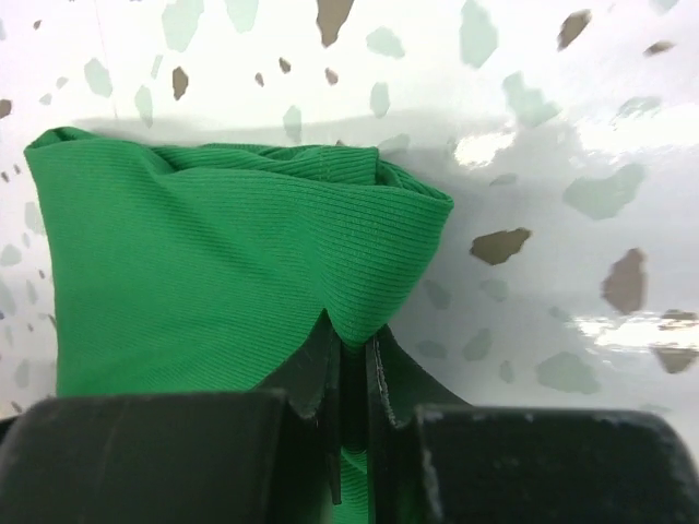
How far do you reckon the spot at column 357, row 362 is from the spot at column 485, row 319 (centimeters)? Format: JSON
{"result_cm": 5.7}

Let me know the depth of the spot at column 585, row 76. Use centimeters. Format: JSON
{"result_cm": 12.5}

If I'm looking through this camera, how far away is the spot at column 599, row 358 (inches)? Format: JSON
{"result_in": 5.5}

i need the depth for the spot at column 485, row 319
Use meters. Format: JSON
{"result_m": 0.151}

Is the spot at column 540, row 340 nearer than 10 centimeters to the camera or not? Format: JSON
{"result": false}

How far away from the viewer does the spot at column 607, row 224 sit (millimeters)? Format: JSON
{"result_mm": 131}

